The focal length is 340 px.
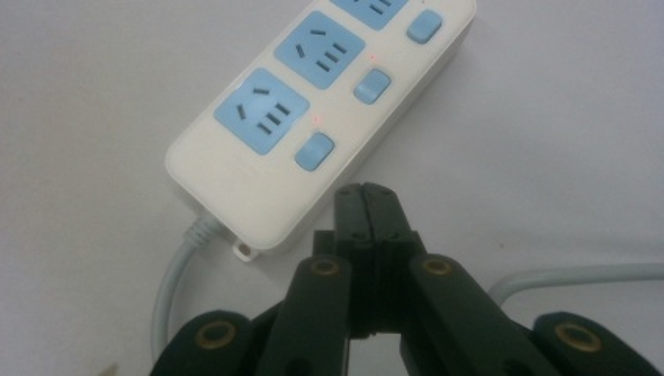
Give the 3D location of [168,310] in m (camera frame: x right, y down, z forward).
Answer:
(-0.076, 0.057, 0.158)

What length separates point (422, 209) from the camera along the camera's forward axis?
175 mm

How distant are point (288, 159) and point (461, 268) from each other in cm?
9.9

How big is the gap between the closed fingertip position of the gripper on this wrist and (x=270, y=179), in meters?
0.054

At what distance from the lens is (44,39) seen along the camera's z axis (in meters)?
0.208

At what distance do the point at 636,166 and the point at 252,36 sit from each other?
22.4 cm

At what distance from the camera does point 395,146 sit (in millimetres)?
184

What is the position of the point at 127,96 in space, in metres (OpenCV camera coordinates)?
(-0.119, -0.053, 0.197)

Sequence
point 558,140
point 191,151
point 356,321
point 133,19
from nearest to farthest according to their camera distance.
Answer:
point 356,321, point 191,151, point 558,140, point 133,19

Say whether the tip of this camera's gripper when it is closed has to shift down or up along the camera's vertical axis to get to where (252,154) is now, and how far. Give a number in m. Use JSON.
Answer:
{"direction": "up", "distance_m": 0.022}

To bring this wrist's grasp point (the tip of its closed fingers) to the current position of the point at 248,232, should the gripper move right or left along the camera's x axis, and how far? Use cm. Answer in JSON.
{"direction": "left", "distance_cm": 4.4}

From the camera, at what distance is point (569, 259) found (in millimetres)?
167

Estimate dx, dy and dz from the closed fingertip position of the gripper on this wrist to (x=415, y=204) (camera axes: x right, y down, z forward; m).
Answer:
(0.035, 0.002, 0.063)

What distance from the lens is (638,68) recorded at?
192mm

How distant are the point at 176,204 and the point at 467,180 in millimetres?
154

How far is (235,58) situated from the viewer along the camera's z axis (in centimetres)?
20.1

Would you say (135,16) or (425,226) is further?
(135,16)

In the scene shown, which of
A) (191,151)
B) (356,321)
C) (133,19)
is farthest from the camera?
(133,19)

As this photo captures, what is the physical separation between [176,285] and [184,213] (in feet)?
0.125

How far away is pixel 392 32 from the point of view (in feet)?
0.552

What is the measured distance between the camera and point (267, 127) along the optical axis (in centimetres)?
15.7

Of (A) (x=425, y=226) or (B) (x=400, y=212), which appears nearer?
(B) (x=400, y=212)

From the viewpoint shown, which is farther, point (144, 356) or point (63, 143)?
point (63, 143)

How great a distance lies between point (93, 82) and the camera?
0.655ft

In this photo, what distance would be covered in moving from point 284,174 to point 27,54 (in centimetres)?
18.8

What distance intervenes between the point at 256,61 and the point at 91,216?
0.392ft

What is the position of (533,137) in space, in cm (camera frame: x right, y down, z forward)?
(10.9, -2.7, 18.3)
